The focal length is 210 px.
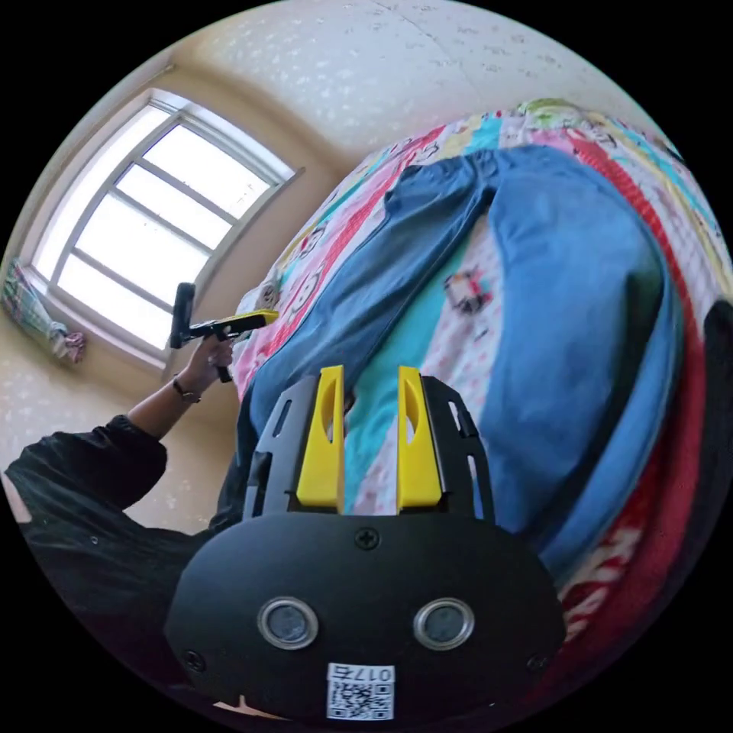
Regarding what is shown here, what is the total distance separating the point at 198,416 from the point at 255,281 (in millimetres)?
1256

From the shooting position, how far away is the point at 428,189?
37.4cm

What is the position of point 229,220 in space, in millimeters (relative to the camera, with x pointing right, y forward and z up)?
(-1135, 1322, 1318)

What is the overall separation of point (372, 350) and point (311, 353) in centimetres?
14.2

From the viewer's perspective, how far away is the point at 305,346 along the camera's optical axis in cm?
41.6

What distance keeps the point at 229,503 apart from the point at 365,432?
45.0 cm

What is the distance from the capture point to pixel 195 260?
4.272ft

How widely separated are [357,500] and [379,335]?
219 millimetres

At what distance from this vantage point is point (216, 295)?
4.475 ft

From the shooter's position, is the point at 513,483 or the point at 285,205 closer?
the point at 513,483

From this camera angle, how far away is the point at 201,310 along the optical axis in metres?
1.331

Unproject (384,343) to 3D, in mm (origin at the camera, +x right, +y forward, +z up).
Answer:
(31, 299, 46)

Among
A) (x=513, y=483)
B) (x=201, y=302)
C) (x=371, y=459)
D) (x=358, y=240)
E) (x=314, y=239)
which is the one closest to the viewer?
(x=513, y=483)

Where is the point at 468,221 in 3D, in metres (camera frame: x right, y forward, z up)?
(0.179, 0.281, 0.261)

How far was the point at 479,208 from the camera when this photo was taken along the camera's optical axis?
27.9cm

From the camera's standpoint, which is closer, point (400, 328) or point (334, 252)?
point (400, 328)

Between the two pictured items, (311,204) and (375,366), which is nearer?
(375,366)

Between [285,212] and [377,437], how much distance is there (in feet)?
6.400

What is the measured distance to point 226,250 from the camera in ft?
4.200

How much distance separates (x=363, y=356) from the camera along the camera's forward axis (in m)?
0.304

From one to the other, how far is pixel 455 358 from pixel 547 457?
0.141 m

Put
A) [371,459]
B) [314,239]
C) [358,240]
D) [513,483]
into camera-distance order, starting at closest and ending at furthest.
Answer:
[513,483] → [371,459] → [358,240] → [314,239]

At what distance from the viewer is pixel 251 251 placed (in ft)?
4.567
